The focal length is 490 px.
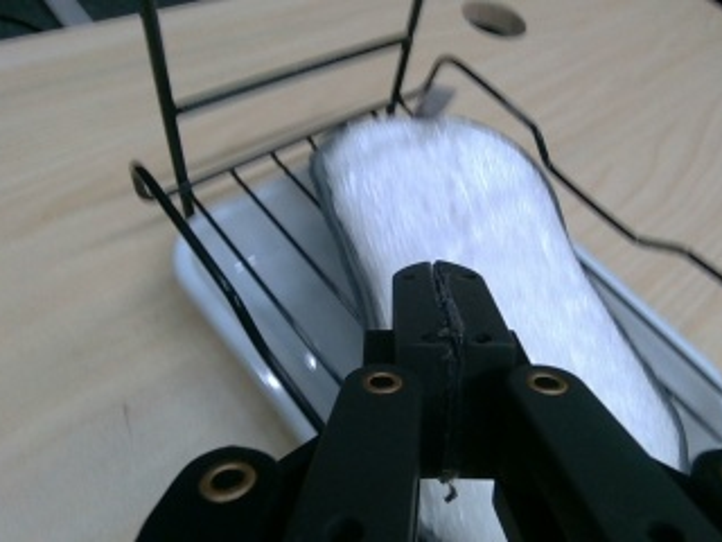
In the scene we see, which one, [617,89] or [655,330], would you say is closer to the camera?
[655,330]

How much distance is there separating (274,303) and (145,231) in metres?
0.066

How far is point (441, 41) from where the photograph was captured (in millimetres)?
319

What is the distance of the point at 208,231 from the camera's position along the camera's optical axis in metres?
0.181

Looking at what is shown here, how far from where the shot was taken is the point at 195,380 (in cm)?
17.4

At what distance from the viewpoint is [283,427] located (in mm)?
169

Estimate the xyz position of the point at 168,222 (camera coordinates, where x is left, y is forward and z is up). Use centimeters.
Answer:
(8.0, 20.8, 2.0)

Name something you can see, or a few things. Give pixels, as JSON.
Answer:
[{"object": "white sponge", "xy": [477, 213]}, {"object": "wire rack", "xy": [678, 249]}]

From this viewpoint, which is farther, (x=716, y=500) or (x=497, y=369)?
(x=497, y=369)

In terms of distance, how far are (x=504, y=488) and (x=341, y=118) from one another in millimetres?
221

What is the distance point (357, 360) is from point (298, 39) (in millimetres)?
207

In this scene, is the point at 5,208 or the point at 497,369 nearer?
the point at 497,369

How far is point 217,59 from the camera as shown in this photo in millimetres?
270

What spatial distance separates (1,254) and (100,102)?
8.9cm

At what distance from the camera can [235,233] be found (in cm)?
18.6

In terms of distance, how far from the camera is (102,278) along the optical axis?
0.190 meters

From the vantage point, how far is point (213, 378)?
175 millimetres

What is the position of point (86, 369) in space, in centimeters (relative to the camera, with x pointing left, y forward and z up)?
(9.3, 17.1, -3.3)
